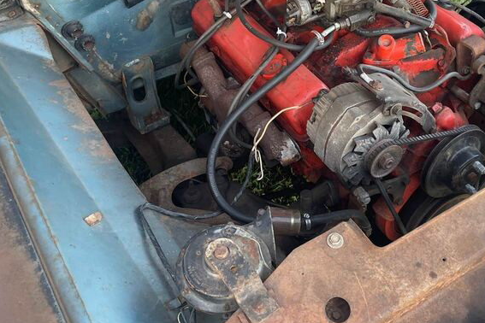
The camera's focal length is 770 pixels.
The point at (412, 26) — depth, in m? 1.48
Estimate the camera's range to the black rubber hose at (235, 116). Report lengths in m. 1.39
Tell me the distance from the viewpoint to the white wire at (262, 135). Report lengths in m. 1.42
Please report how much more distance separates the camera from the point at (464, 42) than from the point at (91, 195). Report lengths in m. 0.34
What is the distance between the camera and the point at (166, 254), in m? 1.13
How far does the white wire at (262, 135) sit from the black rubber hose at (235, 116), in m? 0.07
